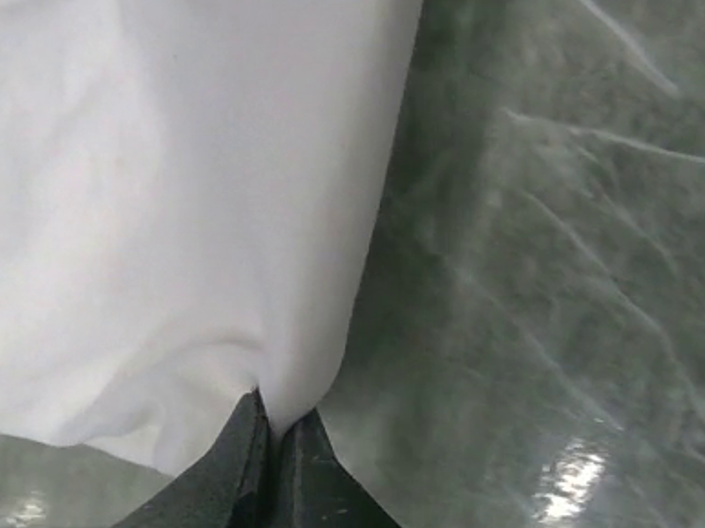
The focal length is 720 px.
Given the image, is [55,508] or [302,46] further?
[55,508]

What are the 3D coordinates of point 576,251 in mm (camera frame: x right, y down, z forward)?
(66, -3, 215)

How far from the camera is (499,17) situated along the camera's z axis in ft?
0.73

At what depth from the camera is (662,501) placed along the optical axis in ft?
0.68

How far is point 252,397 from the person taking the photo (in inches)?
5.61

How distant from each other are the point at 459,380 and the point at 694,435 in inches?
2.70

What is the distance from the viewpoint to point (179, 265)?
216 millimetres

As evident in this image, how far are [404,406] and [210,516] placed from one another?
140mm

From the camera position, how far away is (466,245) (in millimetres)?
220

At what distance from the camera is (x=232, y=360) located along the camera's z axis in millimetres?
202

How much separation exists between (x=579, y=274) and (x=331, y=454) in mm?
129

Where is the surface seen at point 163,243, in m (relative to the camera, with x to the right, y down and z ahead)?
(-0.058, -0.006, 0.219)

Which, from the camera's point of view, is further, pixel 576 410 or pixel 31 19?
pixel 31 19

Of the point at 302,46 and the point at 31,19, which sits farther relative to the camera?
the point at 31,19

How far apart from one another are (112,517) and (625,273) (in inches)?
7.08

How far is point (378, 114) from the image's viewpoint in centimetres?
19.8

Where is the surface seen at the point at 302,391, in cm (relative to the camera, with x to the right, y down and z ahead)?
(-1.0, 2.5, 13.9)

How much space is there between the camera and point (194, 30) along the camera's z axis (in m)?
0.22

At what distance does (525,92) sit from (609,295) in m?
0.07

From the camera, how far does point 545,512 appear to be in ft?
0.69

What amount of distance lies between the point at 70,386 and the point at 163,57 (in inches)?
4.21
